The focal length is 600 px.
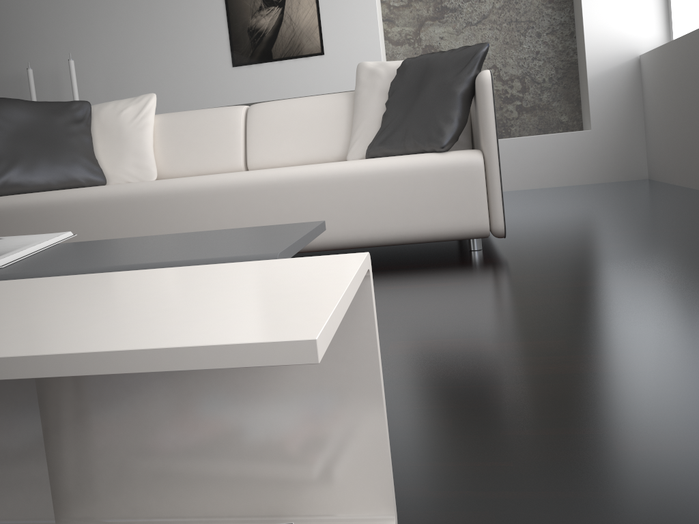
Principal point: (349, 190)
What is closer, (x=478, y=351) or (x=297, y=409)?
(x=297, y=409)

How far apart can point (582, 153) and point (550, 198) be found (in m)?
0.85

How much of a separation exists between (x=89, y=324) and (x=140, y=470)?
34 centimetres

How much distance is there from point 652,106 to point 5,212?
12.5 ft

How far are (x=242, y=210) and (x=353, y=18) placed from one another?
2691mm

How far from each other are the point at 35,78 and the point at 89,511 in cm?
511

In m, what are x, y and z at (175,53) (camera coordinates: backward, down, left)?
(-4.82, -1.09, 1.39)

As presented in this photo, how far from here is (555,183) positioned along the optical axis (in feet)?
14.4

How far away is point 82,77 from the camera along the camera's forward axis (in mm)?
4985

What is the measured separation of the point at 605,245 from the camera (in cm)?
211

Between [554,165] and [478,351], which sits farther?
[554,165]

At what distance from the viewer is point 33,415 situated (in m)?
0.65

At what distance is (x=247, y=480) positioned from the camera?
68 centimetres

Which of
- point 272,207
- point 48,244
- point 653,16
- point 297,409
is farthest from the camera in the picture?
point 653,16

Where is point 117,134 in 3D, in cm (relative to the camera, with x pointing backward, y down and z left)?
(-287, -27, 111)

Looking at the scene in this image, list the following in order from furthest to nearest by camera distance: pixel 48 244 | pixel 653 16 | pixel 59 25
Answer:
pixel 59 25, pixel 653 16, pixel 48 244

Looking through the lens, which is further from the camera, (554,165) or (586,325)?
(554,165)

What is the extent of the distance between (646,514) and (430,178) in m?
1.56

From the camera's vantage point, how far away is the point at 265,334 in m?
0.38

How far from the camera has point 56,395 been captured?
706mm

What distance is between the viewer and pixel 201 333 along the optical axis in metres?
0.40

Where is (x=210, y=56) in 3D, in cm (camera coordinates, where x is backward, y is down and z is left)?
(-477, -106, 110)

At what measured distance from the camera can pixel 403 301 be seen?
164 centimetres
